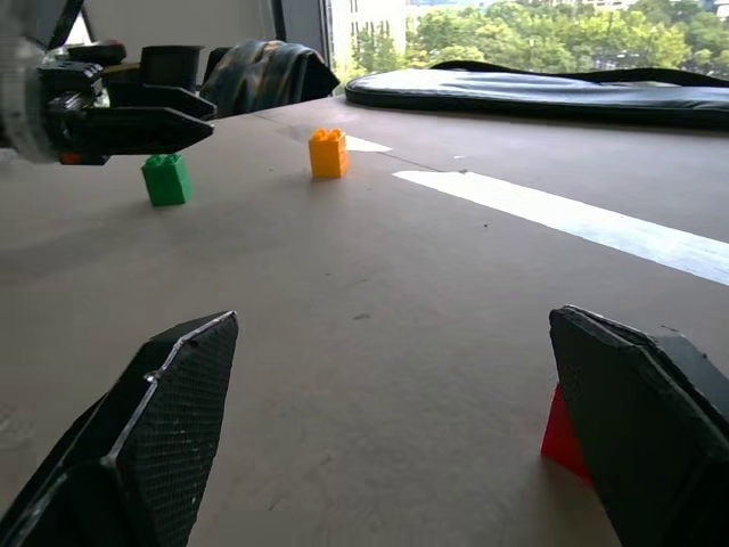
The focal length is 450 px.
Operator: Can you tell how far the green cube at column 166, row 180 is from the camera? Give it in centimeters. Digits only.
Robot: 40.1
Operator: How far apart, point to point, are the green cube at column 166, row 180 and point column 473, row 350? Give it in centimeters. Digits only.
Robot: 31.2
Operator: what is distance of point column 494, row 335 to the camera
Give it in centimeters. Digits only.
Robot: 22.8
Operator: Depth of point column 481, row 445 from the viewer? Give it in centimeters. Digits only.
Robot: 17.2
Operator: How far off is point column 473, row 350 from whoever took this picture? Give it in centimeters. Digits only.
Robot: 22.0
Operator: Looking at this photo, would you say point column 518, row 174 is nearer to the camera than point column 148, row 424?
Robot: No.
